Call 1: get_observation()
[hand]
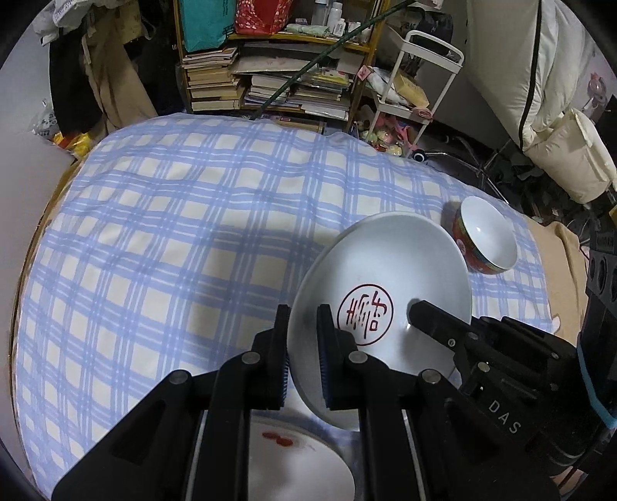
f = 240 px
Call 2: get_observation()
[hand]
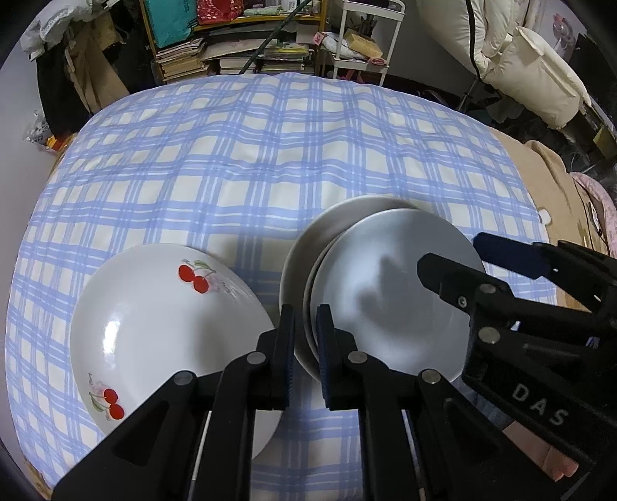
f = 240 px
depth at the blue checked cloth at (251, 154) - 239 millimetres.
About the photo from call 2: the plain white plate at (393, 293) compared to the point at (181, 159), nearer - The plain white plate at (393, 293).
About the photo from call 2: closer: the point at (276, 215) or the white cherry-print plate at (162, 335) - The white cherry-print plate at (162, 335).
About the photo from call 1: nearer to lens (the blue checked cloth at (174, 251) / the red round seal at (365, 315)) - The red round seal.
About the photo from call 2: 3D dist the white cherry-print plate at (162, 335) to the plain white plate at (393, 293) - 179 millimetres.
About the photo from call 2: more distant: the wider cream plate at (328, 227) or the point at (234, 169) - The point at (234, 169).
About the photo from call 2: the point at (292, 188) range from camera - 222 millimetres.
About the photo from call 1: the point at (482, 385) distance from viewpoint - 70 millimetres.
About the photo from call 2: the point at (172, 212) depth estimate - 201 millimetres.
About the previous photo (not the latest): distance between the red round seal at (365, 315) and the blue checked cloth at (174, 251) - 191 millimetres.
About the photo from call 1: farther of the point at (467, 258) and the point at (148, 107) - The point at (148, 107).
